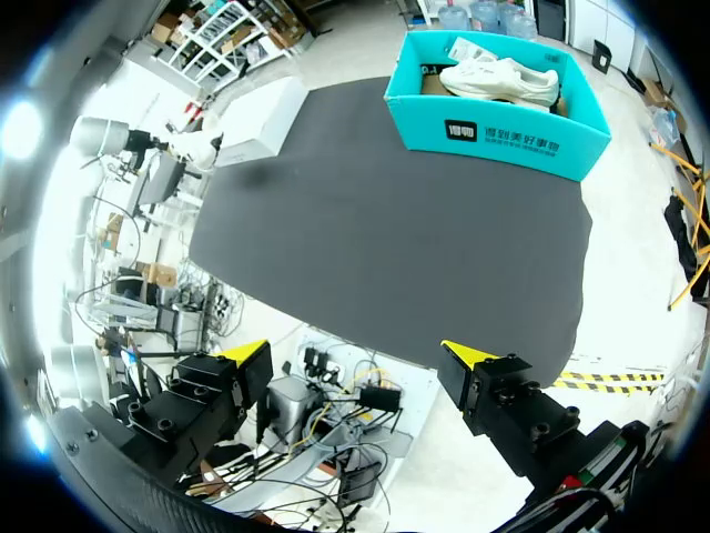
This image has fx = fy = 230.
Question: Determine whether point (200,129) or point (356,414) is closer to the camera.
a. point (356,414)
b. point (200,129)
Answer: a

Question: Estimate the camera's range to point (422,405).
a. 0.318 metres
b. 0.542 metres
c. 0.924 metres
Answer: c

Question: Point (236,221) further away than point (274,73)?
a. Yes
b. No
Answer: b

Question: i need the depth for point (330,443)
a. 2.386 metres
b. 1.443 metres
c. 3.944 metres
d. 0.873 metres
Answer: d

